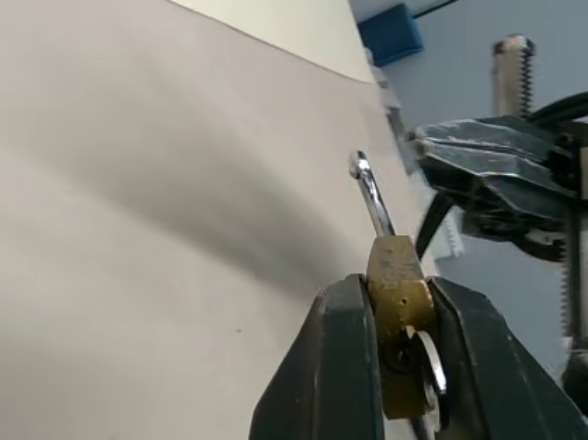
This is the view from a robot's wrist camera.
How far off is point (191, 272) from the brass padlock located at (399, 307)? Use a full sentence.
The direct distance between the brass padlock located at (399, 307) and point (191, 272) works out to 179 mm.
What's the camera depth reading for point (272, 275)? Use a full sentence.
Point (272, 275) lies at roughly 323 mm from the camera.
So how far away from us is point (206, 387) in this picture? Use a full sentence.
The z-distance from the camera to point (206, 387) is 239 mm.
